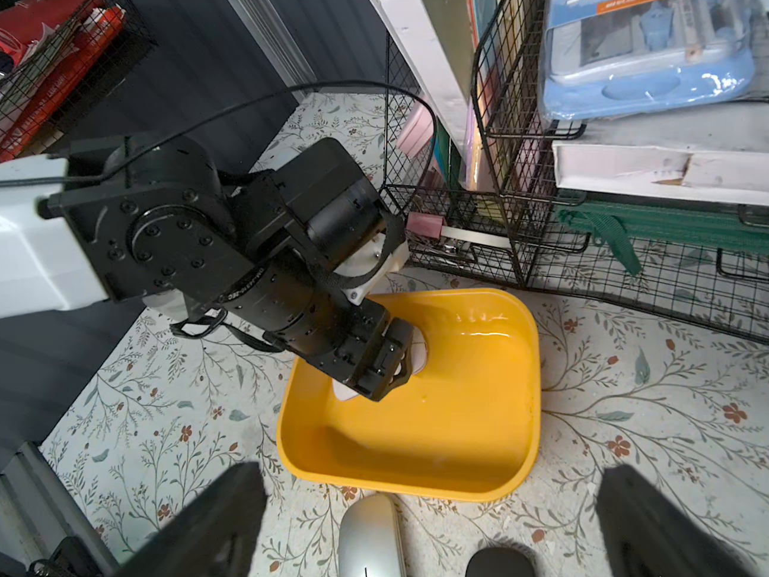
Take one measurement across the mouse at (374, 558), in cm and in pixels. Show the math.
Physical size ~ 5.8 cm
Edges: (338, 563), (403, 555)
Apparent size = sqrt((403 - 338)**2 + (563 - 555)**2) = 65 px
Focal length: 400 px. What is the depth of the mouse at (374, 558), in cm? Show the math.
Depth = focal length * physical size / apparent size = 400 * 5.8 / 65 = 35.7 cm
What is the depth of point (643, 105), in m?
0.21
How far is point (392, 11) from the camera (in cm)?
29.5
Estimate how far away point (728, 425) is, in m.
0.32
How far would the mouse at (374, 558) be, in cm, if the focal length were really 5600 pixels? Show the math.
Depth = focal length * physical size / apparent size = 5600 * 5.8 / 65 = 499.7 cm
